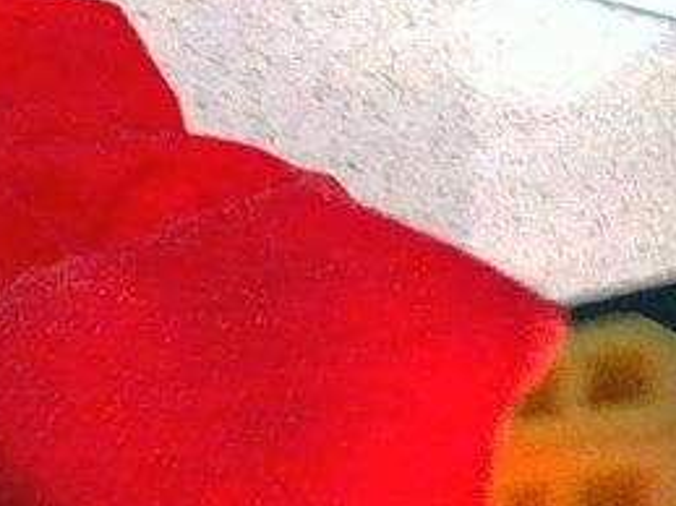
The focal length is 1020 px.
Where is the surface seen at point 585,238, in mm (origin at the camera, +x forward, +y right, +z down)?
(509, 118, -6)

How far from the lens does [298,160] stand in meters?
0.40

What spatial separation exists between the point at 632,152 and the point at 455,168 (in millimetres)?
154

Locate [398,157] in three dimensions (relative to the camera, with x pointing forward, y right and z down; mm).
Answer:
(440, 24, -39)

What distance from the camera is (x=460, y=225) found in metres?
0.45

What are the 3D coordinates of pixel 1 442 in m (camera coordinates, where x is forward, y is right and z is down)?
(0.066, -0.023, 0.013)

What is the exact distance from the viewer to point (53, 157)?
256mm

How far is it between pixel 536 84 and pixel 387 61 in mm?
107

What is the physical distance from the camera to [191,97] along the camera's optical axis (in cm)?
37.6

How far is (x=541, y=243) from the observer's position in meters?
0.48

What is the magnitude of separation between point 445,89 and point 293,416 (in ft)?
1.39

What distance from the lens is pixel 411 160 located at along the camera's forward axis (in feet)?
1.46

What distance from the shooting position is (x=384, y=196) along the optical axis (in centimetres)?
42.4

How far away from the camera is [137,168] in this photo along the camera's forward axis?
26.6cm

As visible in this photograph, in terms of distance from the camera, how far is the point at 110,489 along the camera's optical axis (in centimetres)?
6.5
